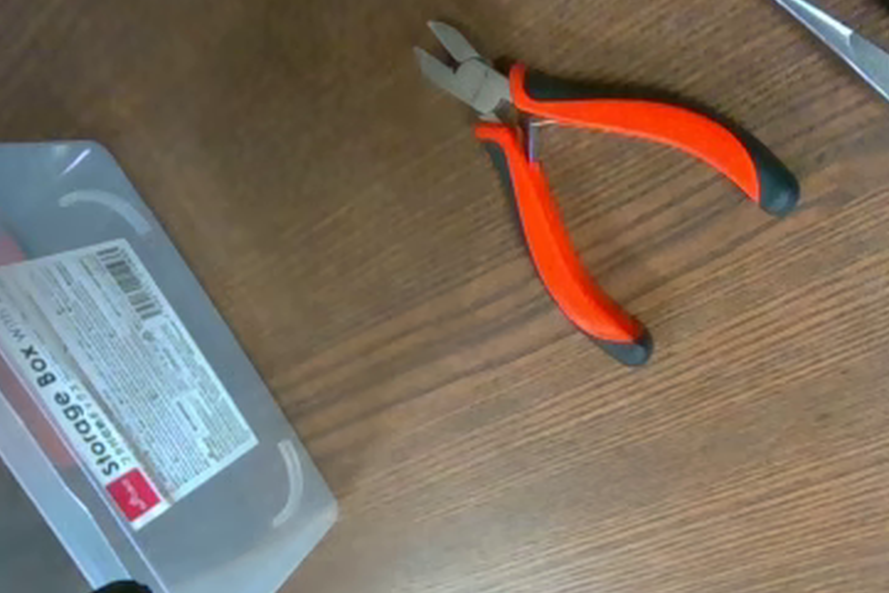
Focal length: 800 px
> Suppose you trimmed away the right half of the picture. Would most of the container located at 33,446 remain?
Yes
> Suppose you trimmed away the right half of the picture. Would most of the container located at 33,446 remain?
Yes
